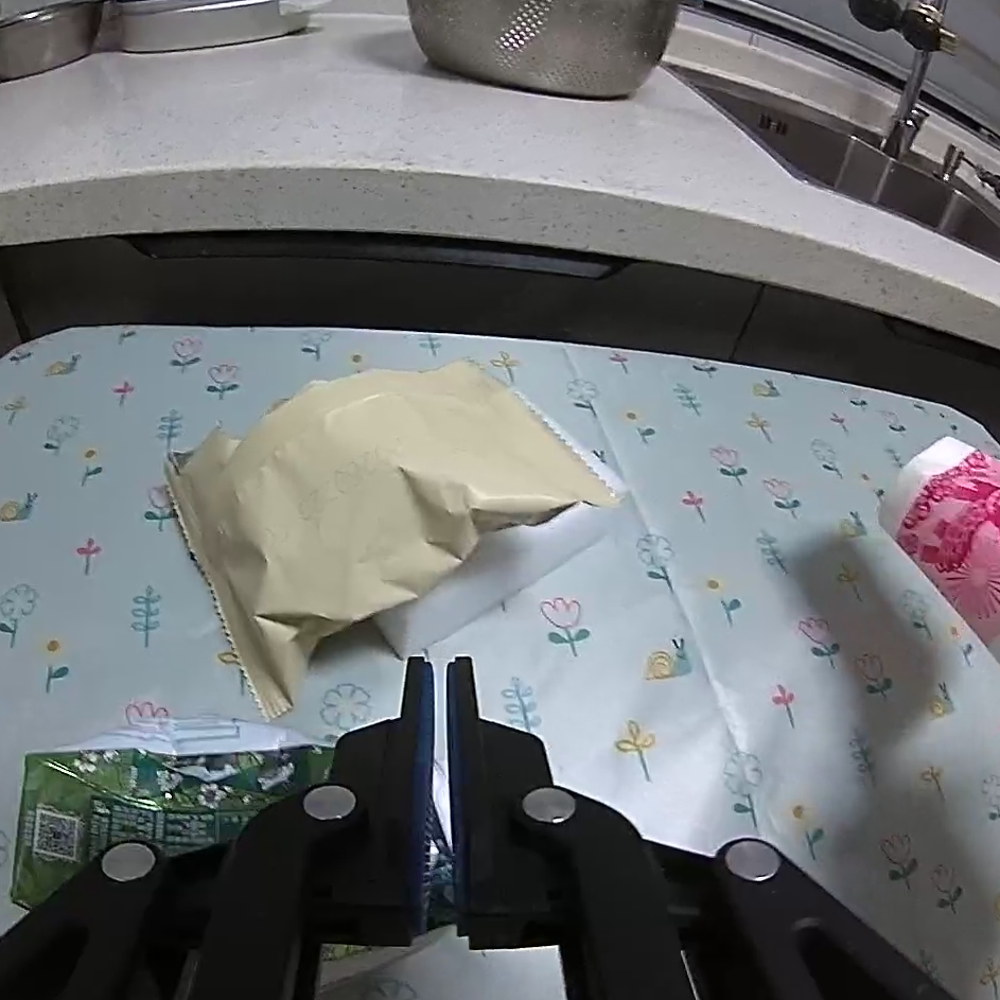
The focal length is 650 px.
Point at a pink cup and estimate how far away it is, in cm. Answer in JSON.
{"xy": [997, 537], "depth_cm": 16.0}
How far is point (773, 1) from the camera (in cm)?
64.4
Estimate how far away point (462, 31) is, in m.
0.41
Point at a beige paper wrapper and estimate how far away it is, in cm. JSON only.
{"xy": [326, 518], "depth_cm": 16.8}
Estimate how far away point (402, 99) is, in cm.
39.8
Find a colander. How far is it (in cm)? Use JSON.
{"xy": [520, 19], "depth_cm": 39.2}
